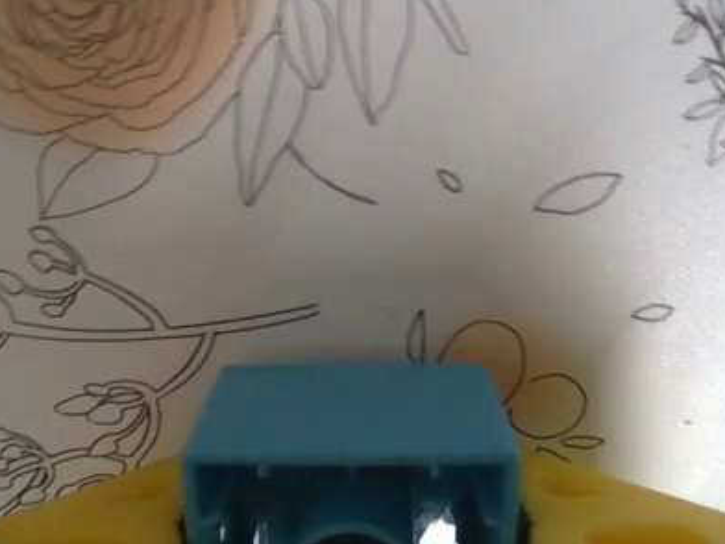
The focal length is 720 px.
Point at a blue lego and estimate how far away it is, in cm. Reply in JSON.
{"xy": [352, 519], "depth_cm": 7.0}
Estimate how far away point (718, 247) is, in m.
0.084
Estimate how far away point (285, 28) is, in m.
0.080
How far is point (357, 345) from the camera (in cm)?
8.9
